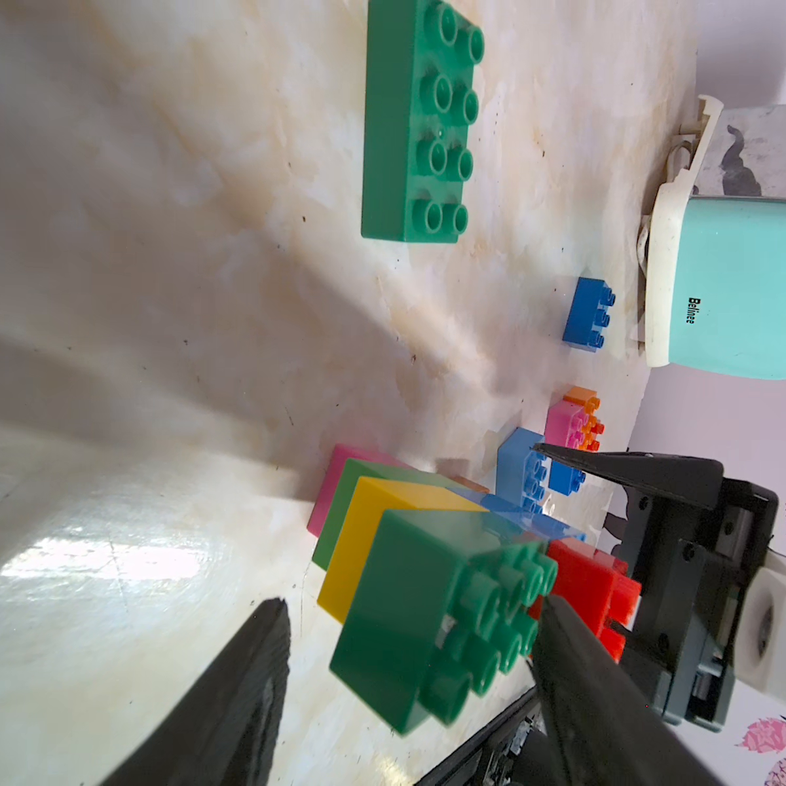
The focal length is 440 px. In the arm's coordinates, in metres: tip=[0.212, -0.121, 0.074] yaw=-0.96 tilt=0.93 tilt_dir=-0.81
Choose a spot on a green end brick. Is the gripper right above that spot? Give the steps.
Green end brick: pixel (427, 47)
Going straight down, the gripper lands at: (241, 514)
Error right in the image ~ 0.062 m
Error up in the image ~ 0.119 m
Image right, in the arm's axes = (cos(yaw), sin(yaw)) = (cos(-0.96), sin(-0.96)) = (0.574, -0.819)
Image up, in the arm's axes = (-sin(yaw), cos(yaw)) = (0.819, 0.574)
Move = error right * image right + error up * image up = 0.062 * (0.574, -0.819) + 0.119 * (0.819, 0.574) = (0.133, 0.018) m
Target = tip + move = (0.212, -0.121) + (0.133, 0.018) = (0.345, -0.103) m
Distance to move = sqrt(0.133**2 + 0.018**2) = 0.134 m
Lined up (within 0.02 m)? 0.134 >= 0.02, so no
